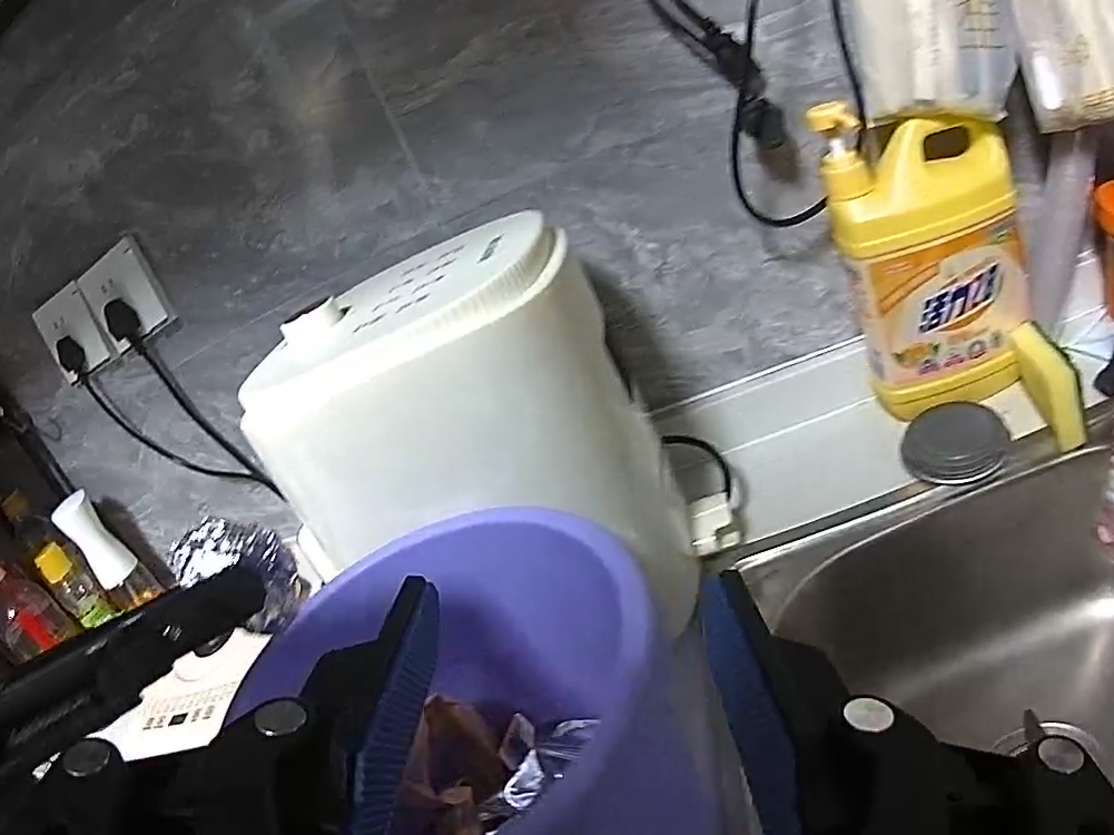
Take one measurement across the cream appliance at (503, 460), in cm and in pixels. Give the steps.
Actual span ≈ 20.0 cm
Endpoints: (318, 544), (638, 401)
Span in pixels = √((638 − 318)² + (544 − 401)²) = 350 px
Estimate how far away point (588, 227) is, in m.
0.502
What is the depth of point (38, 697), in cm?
12.3
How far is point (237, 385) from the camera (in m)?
0.575
